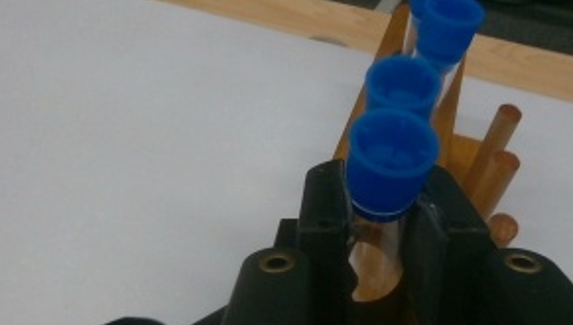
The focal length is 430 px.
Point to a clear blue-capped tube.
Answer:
(388, 170)

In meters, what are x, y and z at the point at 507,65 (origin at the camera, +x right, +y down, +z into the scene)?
(0.182, -0.080, 0.338)

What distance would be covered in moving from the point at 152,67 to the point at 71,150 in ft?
0.28

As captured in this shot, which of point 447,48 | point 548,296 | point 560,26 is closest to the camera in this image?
point 548,296

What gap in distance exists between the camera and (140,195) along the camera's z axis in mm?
234

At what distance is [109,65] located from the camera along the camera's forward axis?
313 millimetres

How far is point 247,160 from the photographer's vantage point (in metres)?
0.25

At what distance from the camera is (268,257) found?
73 mm

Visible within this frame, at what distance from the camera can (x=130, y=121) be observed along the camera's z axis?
27.4 centimetres

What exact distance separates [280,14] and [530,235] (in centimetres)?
28.6

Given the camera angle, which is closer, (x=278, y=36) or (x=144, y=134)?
(x=144, y=134)

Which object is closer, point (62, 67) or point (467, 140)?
point (467, 140)

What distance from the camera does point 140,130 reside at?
0.880ft

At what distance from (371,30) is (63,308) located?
12.15 inches

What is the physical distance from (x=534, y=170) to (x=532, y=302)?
21.1 centimetres

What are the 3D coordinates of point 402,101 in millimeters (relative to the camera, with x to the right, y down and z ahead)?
(21, -11, 77)

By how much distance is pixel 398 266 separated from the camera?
8.7cm

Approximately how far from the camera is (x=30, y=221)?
0.23 metres
